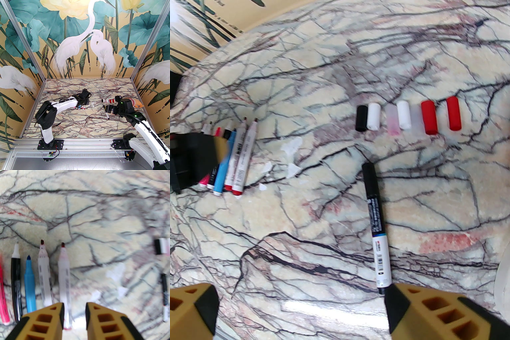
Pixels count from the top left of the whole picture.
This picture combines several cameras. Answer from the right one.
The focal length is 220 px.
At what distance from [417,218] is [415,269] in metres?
0.055

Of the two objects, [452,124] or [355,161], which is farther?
[355,161]

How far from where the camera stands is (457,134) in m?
0.227

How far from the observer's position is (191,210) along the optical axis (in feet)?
1.229

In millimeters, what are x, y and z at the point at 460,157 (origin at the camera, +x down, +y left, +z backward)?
(-14, -137, -221)

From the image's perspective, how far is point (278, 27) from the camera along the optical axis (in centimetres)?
41.9

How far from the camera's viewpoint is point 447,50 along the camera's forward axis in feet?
0.830

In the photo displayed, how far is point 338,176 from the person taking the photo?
0.273m

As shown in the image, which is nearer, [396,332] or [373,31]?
[396,332]

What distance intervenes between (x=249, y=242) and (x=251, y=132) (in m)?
0.178

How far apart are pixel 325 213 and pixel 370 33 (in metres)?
0.289

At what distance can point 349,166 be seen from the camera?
270 millimetres

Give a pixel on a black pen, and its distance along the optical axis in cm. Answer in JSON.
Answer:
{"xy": [376, 229], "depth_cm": 22.3}

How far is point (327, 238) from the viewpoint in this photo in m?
0.257

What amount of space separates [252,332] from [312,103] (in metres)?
0.366

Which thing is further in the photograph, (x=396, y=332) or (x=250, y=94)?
(x=250, y=94)

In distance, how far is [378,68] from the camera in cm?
28.9

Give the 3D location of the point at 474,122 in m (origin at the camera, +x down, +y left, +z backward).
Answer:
(-0.055, -0.163, -0.222)
